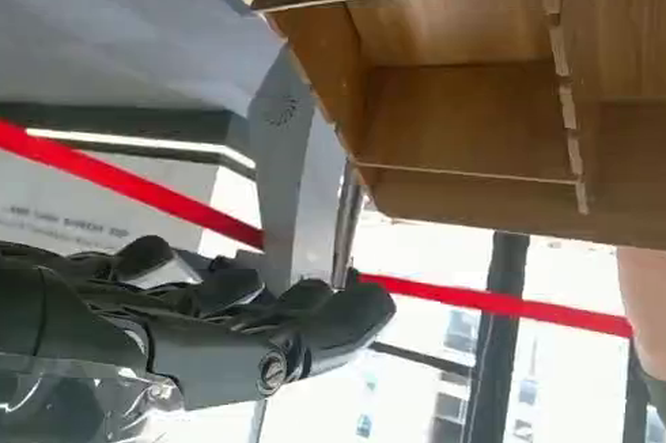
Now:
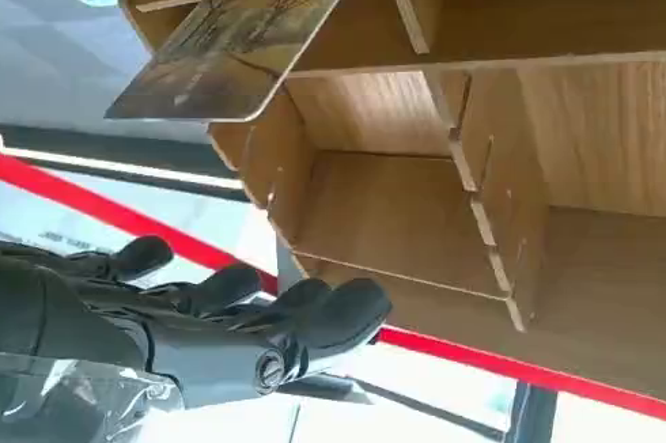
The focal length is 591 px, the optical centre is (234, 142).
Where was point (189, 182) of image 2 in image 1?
[160, 148]
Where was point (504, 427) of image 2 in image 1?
[470, 362]
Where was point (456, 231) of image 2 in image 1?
[521, 127]
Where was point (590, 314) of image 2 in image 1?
[648, 191]
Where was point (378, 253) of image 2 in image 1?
[446, 155]
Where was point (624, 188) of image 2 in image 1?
out of view
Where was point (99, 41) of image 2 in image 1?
[59, 7]
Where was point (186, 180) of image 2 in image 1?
[157, 145]
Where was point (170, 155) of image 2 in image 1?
[135, 121]
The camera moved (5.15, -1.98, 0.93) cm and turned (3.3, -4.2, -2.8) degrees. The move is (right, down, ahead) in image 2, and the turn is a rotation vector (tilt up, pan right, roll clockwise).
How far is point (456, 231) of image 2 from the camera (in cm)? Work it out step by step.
Match in image 1: (521, 127)
Lens distortion: small
With the camera's turn undone = (521, 127) rotated by (-3.3, 4.2, 2.8) degrees = (576, 177)
Parallax in x = 576 - 456 = 120 px
Pixels from centre = 576 - 234 = 342 px
Depth = (focal length * move right - pixels from centre * move ahead) / parallax = (591 * 5.15 - 342 * 0.93) / 120 = (3043.65 - 318.06) / 120 = 2725.59 / 120 = 22.7 cm
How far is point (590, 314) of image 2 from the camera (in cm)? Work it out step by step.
Match in image 1: (648, 191)
Lens distortion: small
With the camera's turn undone = (648, 191) rotated by (-3.3, 4.2, 2.8) degrees = (716, 252)
Parallax in x = 716 - 590 = 126 px
Pixels from centre = 716 - 234 = 482 px
Depth = (focal length * move right - pixels from centre * move ahead) / parallax = (591 * 5.15 - 482 * 0.93) / 126 = (3043.65 - 448.26) / 126 = 2595.39 / 126 = 20.6 cm
